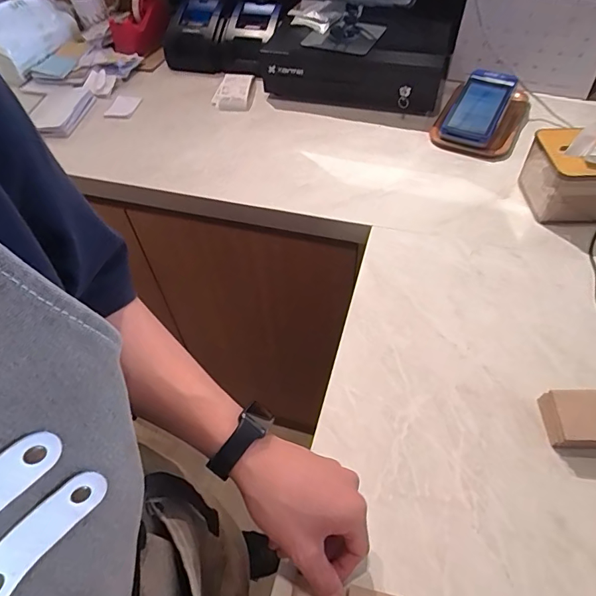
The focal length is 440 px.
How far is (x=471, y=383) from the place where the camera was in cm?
48.3

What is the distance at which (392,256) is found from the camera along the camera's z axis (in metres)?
0.607

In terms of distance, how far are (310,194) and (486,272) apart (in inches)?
11.19

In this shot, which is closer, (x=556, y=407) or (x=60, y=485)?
(x=60, y=485)

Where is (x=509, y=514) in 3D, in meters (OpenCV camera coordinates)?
(0.191, 0.195, 0.399)

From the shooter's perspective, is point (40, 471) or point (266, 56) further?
point (266, 56)

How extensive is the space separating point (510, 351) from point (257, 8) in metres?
0.879

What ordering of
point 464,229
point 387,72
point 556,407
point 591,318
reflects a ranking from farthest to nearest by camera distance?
point 387,72 → point 464,229 → point 591,318 → point 556,407

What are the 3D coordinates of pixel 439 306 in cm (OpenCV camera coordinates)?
(17.5, 1.1, 54.3)

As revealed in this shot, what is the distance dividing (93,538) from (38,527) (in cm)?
2.8

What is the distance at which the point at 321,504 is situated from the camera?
0.334 metres

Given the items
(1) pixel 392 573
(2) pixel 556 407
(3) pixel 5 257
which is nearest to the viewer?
(3) pixel 5 257

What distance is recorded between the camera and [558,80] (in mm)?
837

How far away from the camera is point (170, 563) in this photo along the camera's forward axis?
318 mm

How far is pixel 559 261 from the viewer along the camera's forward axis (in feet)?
1.938

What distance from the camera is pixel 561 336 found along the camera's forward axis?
50.9 centimetres

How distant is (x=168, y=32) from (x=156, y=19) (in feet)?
0.197

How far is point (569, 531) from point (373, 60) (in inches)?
29.96

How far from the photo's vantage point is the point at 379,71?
80.0 centimetres

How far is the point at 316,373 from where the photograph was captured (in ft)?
2.594

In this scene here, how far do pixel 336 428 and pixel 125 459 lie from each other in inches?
10.94

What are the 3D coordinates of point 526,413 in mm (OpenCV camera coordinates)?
(239, 120, 460)

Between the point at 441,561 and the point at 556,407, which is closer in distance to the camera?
the point at 441,561
